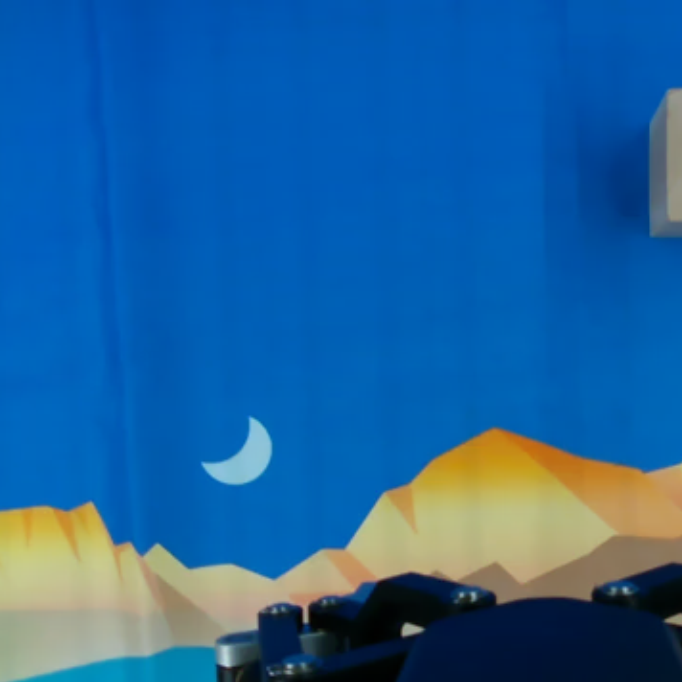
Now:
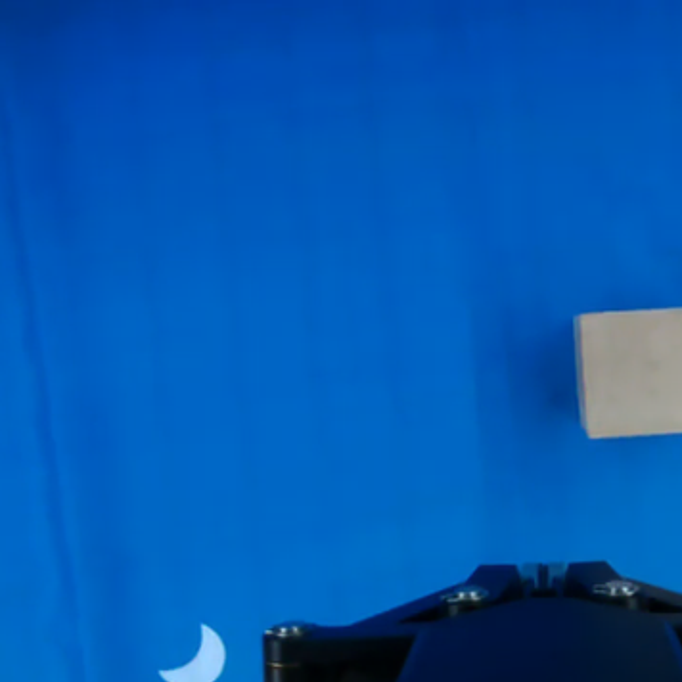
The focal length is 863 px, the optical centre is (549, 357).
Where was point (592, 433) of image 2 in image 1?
[670, 219]
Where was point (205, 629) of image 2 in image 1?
[253, 421]
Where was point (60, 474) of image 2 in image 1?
[112, 251]
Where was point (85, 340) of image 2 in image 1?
[147, 115]
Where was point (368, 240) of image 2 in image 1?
[444, 30]
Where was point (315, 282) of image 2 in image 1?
[386, 71]
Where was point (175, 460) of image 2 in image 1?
[231, 245]
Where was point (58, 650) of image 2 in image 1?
[97, 434]
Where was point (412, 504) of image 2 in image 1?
[472, 308]
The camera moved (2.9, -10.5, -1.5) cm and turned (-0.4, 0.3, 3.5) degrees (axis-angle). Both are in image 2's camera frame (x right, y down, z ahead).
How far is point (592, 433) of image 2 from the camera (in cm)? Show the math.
In image 1: (670, 219)
Lens distortion: small
Corrected for the turn = (670, 219) rotated by (0.4, -0.3, -3.5) degrees = (657, 206)
Disparity in y = 206 - 433 = -227 px
Pixels from centre = 206 - 357 = -151 px
Depth = (focal length * move down - pixels from centre * move ahead) / disparity = (863 * (-10.5) - (-151) * (-1.5)) / (-227) = (-9061.5 - 226.5) / (-227) = -9288 / (-227) = 40.9 cm
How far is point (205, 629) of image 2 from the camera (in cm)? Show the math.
In image 1: (253, 421)
Lens distortion: small
Corrected for the turn = (253, 421) rotated by (0.4, -0.3, -3.5) degrees = (252, 433)
Disparity in y = 433 - 629 = -196 px
Pixels from centre = 433 - 357 = 76 px
Depth = (focal length * move down - pixels from centre * move ahead) / disparity = (863 * (-10.5) - 76 * (-1.5)) / (-196) = (-9061.5 - (-114)) / (-196) = -8947.5 / (-196) = 45.7 cm
